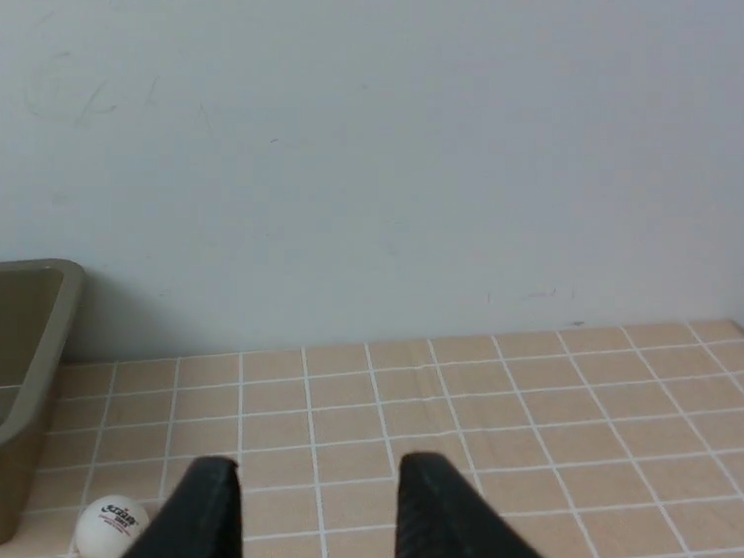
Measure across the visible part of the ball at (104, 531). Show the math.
Physical span ≈ 3.9 cm
Opposite edges: (83, 557), (131, 499)
Apparent span = sqrt((131 - 83)^2 + (557 - 499)^2) = 75 px
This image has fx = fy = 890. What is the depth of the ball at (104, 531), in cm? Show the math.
Distance = focal length * physical span / apparent span = 890 * 3.9 / 75 = 46.3 cm
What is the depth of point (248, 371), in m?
0.665
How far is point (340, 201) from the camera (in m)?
0.636
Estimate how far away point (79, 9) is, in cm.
57.3
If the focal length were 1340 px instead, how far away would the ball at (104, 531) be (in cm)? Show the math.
Distance = focal length * physical span / apparent span = 1340 * 3.9 / 75 = 69.7 cm
